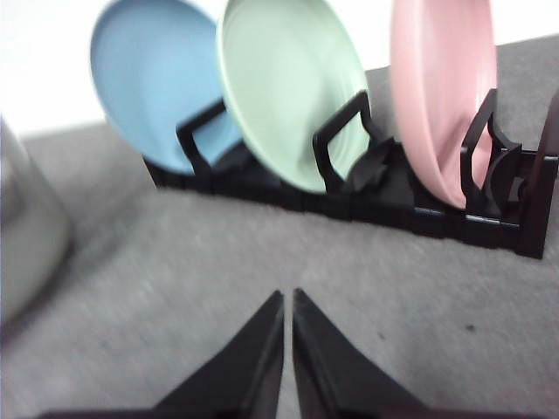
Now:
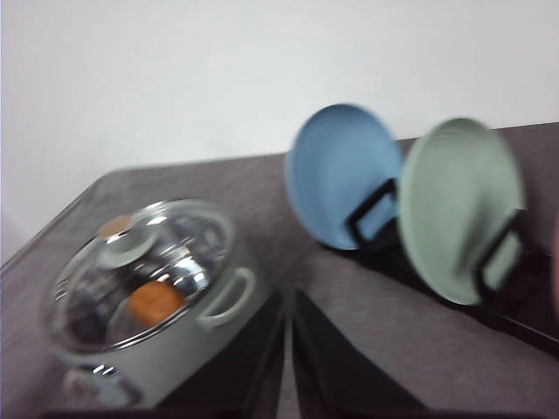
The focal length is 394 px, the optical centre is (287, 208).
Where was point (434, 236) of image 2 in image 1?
[269, 117]
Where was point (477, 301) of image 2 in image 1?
[325, 188]
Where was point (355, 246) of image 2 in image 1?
[192, 168]
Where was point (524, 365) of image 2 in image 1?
[378, 246]
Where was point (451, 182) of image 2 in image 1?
[286, 65]
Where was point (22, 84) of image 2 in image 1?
out of view
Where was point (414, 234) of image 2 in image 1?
[236, 94]
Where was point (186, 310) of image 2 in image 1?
out of view
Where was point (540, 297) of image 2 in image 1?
[391, 184]
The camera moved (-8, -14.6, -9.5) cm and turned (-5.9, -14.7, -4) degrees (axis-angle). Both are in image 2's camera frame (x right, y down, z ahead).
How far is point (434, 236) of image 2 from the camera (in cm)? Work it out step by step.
In image 1: (269, 117)
Lens distortion: small
With the camera's turn undone = (269, 117) rotated by (5.9, 14.7, 4) degrees = (381, 73)
Disparity in y = 73 - 236 = -163 px
Pixels from centre = 73 - 208 = -135 px
Depth = (focal length * move down - pixels from centre * move ahead) / disparity = (394 * (-14.6) - (-135) * (-9.5)) / (-163) = (-5752.4 - 1282.5) / (-163) = -7034.9 / (-163) = 43.2 cm
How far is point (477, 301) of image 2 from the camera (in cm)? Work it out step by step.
In image 1: (325, 188)
Lens distortion: small
With the camera's turn undone = (325, 188) rotated by (5.9, 14.7, 4) degrees = (436, 151)
Disparity in y = 151 - 301 = -150 px
Pixels from centre = 151 - 208 = -57 px
Depth = (focal length * move down - pixels from centre * move ahead) / disparity = (394 * (-14.6) - (-57) * (-9.5)) / (-150) = (-5752.4 - 541.5) / (-150) = -6293.9 / (-150) = 42.0 cm
